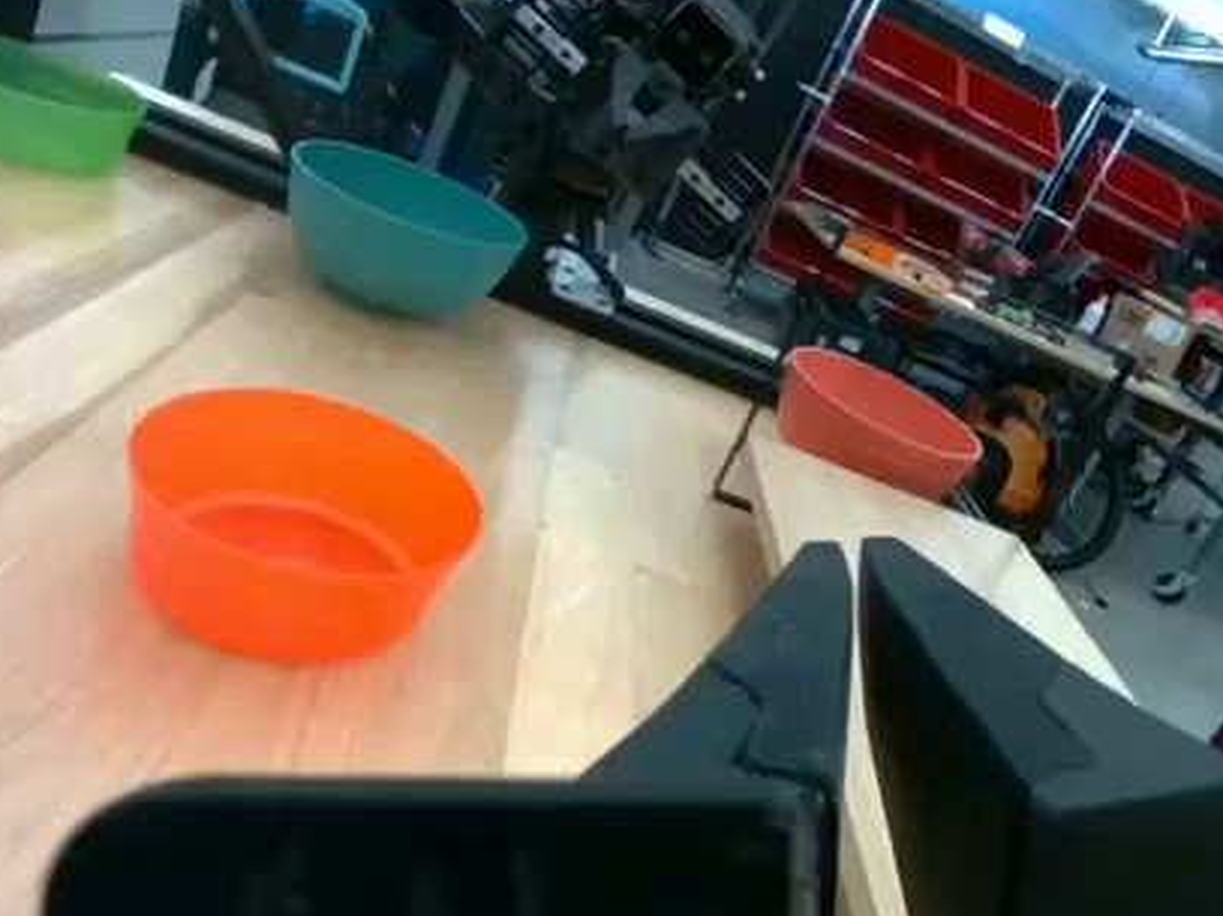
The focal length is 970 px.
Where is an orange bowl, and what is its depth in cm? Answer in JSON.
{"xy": [304, 530], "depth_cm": 38.0}
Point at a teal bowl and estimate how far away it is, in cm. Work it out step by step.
Pixel: (404, 238)
Edges: (291, 201), (507, 273)
Apparent span = √((507 - 291)² + (273 - 201)²) = 228 px
Real span ≈ 12.9 cm
Depth = focal length × real span / apparent span = 970 × 12.9 / 228 = 54.9 cm
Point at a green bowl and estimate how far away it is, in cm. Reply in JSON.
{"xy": [22, 106], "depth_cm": 54.8}
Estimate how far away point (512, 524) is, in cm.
45.6
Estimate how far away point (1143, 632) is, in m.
3.221
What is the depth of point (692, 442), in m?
0.648
